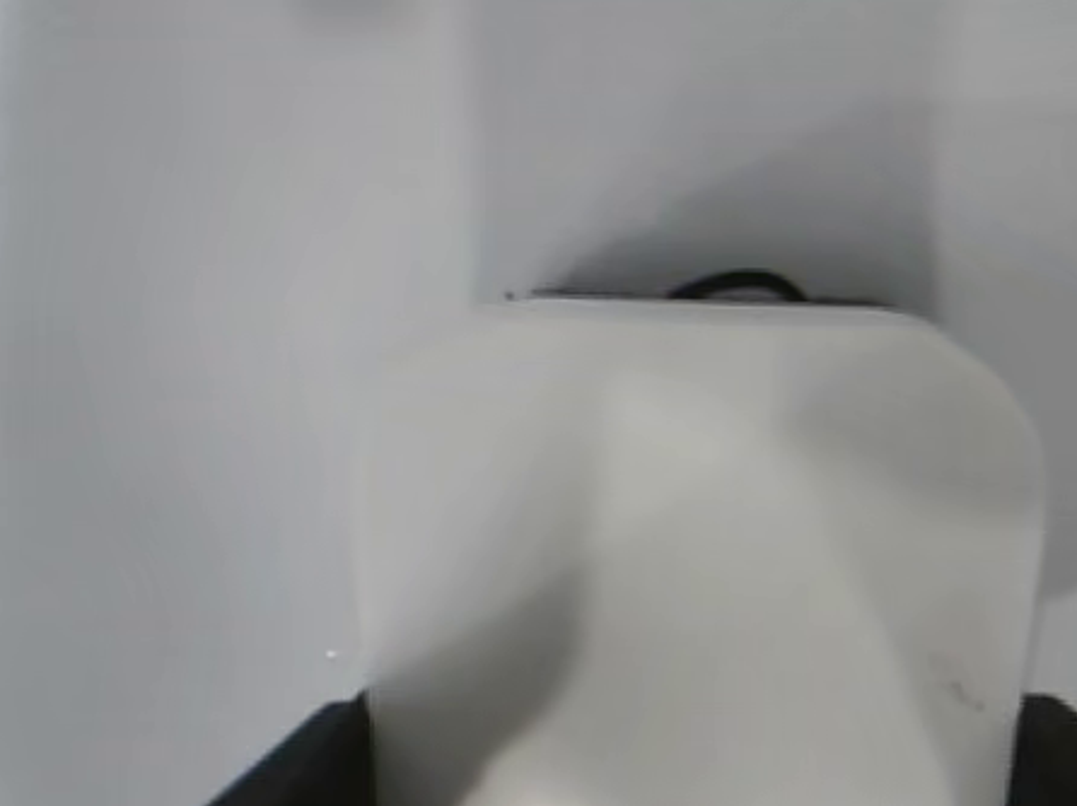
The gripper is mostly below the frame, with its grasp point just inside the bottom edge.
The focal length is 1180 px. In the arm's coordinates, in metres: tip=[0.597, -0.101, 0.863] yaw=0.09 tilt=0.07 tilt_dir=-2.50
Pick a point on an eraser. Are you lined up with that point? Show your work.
Eraser: at (701, 715)
Spot straight below the gripper: (684, 776)
Error right in the picture ≈ 0.002 m
Error up in the picture ≈ 0.013 m
Picture right, in the arm's axes = (cos(yaw), sin(yaw)) = (cos(0.09), sin(0.09)) = (0.996, 0.090)
Picture up, in the arm's axes = (-sin(yaw), cos(yaw)) = (-0.090, 0.996)
Move = error right * picture right + error up * picture up = 0.002 * (0.996, 0.090) + 0.013 * (-0.090, 0.996) = (0.001, 0.013) m
New position = tip + move = (0.597, -0.101) + (0.001, 0.013) = (0.598, -0.088) m
Distance to move = sqrt(0.001^2 + 0.013^2) = 0.013 m
Lined up (within 0.02 m)? 0.013 < 0.02, so yes
